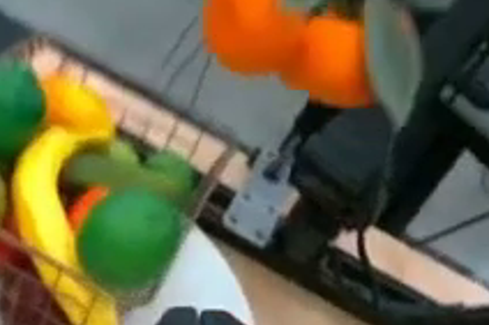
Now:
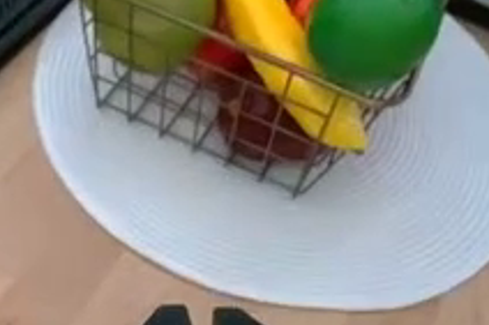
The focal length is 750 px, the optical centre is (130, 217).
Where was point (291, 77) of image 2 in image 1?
[61, 274]
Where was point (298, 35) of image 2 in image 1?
[70, 240]
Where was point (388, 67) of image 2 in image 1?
[139, 275]
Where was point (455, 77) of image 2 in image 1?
[204, 285]
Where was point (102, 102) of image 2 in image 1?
out of view
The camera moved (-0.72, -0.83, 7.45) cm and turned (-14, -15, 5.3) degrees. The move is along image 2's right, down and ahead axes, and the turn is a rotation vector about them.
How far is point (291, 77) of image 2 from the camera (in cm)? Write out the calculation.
Same point in image 1: (61, 274)
Lens distortion: small
Corrected for the turn = (61, 274) rotated by (14, 15, -5.3) degrees = (257, 85)
Shift in x = 257 - 291 = -34 px
Pixels from centre = 257 - 130 = 127 px
Depth = (focal length · move right - pixels from centre · move ahead) / shift = (750 · (-0.72) - 127 · 7.45) / (-34) = (-540 - 946.15) / (-34) = -1486.15 / (-34) = 43.7 cm
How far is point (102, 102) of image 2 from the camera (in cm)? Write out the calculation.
Same point in image 1: out of view, so can't triangulate
Estimated depth ≈ 54.5 cm
